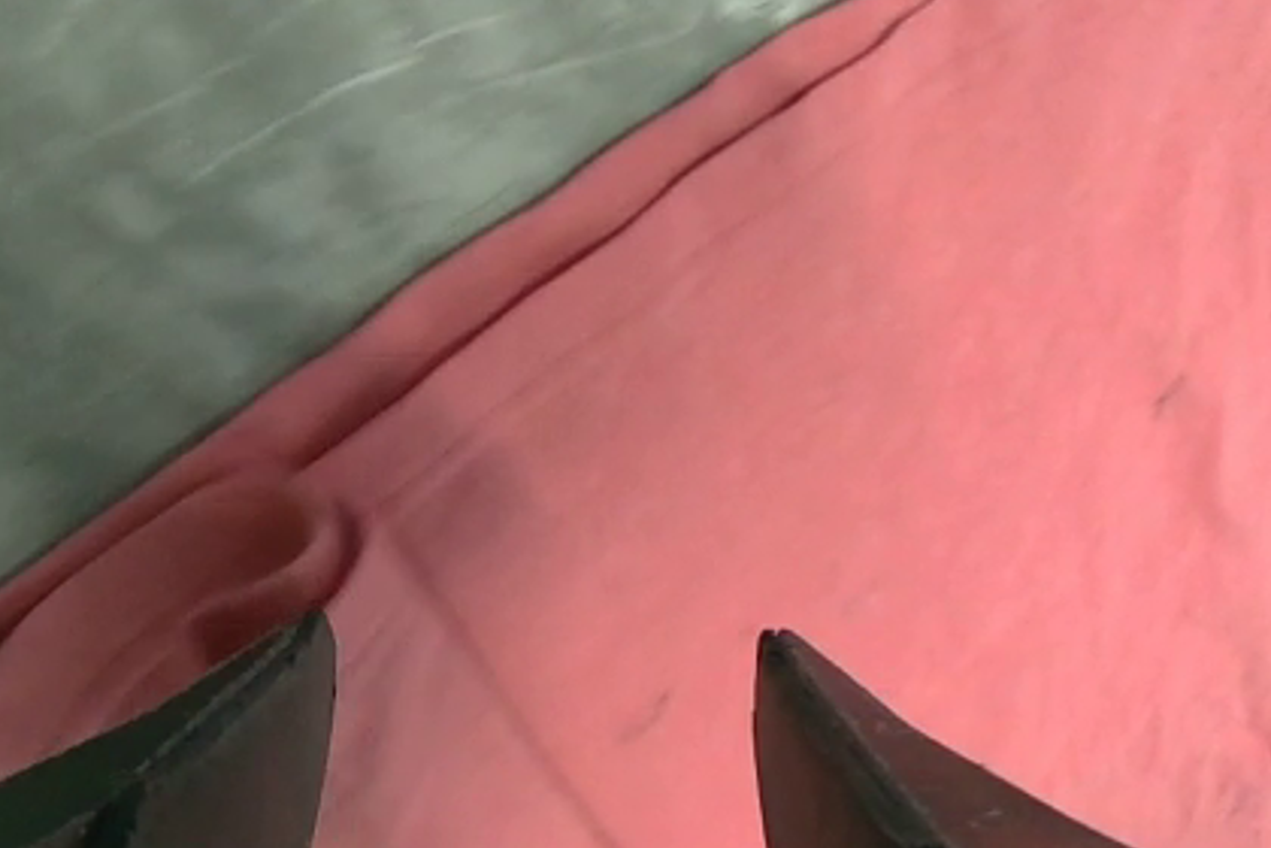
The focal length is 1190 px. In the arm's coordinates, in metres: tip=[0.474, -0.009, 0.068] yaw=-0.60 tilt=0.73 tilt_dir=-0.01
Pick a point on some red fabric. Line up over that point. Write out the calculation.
Red fabric: pixel (939, 352)
Spot straight below the gripper: (356, 493)
Error right in the image ≈ 0.136 m
Error up in the image ≈ -0.005 m (as if seen from straight overhead; perspective puts the point's pixel above the landing spot)
Image right, in the arm's axes = (cos(yaw), sin(yaw)) = (cos(-0.60), sin(-0.60)) = (0.825, -0.565)
Image up, in the arm's axes = (-sin(yaw), cos(yaw)) = (0.565, 0.825)
Move = error right × image right + error up × image up = 0.136 × (0.825, -0.565) + (-0.005) × (0.565, 0.825) = (0.109, -0.081) m
Target = tip + move = (0.474, -0.009) + (0.109, -0.081) = (0.583, -0.090) m
Length of the move = √(0.109² + (-0.081)²) = 0.136 m
Lined up already (within 0.02 m)? 0.136 ≥ 0.02, so no
